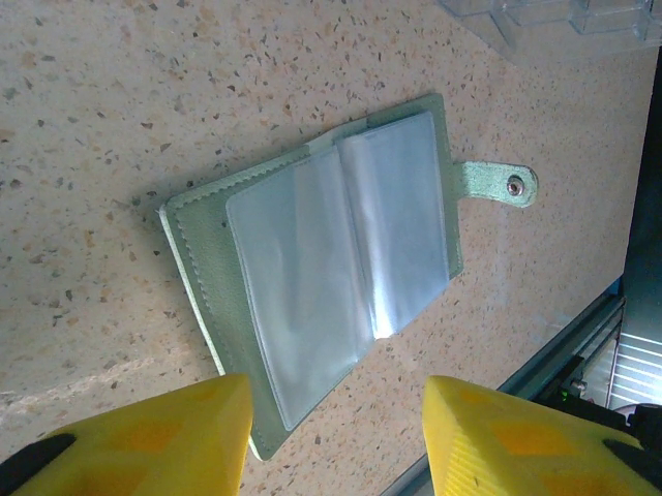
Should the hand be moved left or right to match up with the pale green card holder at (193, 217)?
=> left
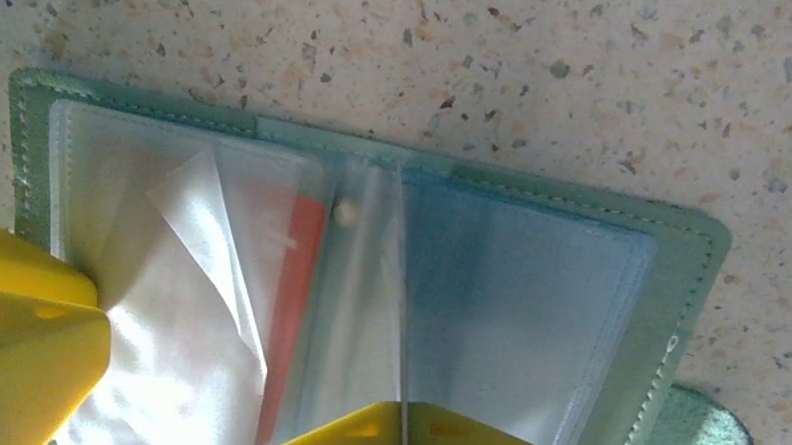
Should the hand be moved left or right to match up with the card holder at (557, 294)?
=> right
